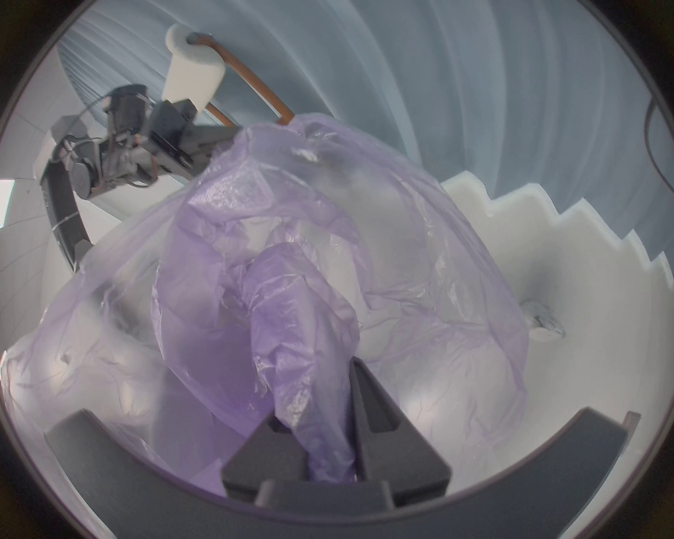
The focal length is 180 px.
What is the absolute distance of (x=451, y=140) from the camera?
353 mm

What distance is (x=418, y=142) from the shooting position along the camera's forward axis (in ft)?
1.190

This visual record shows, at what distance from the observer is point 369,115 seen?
0.394m

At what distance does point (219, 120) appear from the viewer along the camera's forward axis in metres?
0.478

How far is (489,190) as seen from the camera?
38.9cm

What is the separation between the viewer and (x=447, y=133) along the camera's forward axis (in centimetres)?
33.6

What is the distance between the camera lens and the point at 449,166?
42.0 cm

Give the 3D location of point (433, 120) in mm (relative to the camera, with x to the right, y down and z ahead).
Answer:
(220, -340, 311)

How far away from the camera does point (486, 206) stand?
0.399 metres

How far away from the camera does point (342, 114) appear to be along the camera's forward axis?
38.4 centimetres
